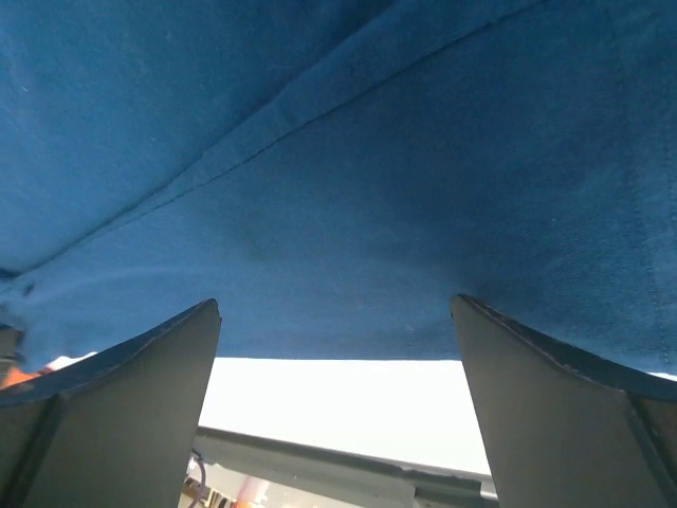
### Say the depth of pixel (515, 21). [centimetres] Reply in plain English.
Along the camera's viewing axis, pixel (515, 21) is 8.3 centimetres out.

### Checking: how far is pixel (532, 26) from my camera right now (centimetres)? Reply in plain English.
The distance from the camera to pixel (532, 26) is 8.3 centimetres.

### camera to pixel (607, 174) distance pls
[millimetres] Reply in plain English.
In camera coordinates, pixel (607, 174) has a depth of 99 millimetres.

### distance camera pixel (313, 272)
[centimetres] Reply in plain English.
The depth of pixel (313, 272) is 16.7 centimetres.

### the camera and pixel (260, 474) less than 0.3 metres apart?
No

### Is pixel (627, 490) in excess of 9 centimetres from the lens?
No

